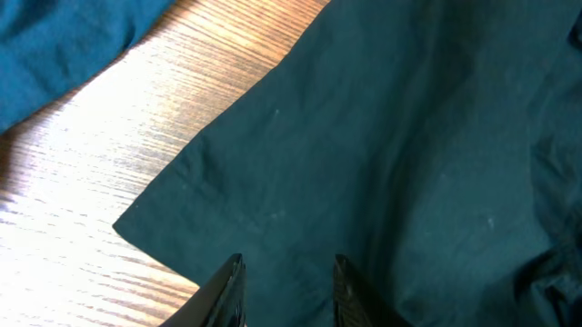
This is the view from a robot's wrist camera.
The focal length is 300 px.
Input: In this picture, the dark cloth near 391,157 is left of the gripper or right?
Output: Right
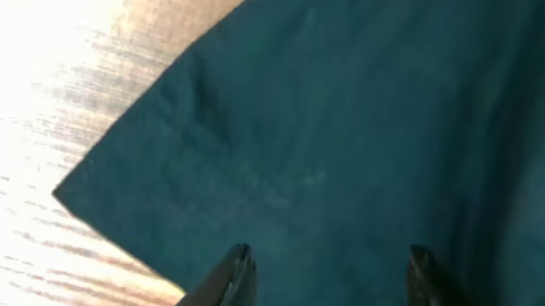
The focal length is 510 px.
Input: In this picture, the dark cloth near 516,86 is left of the gripper or right?
Output: Right
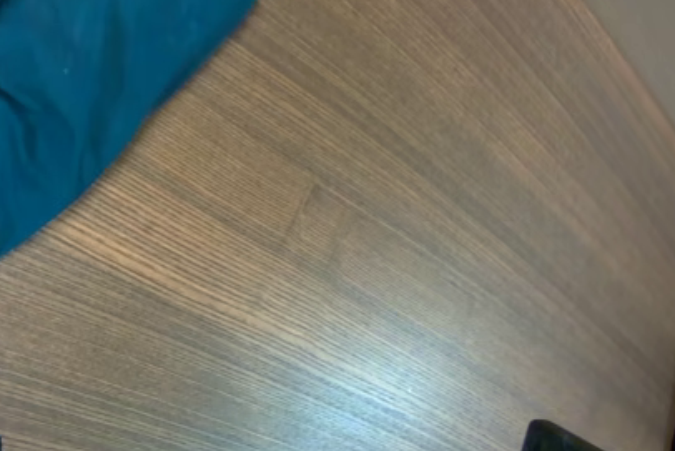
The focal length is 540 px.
Input: In this picture, the dark cloth near 107,24 is left of the gripper or right?
Output: Left
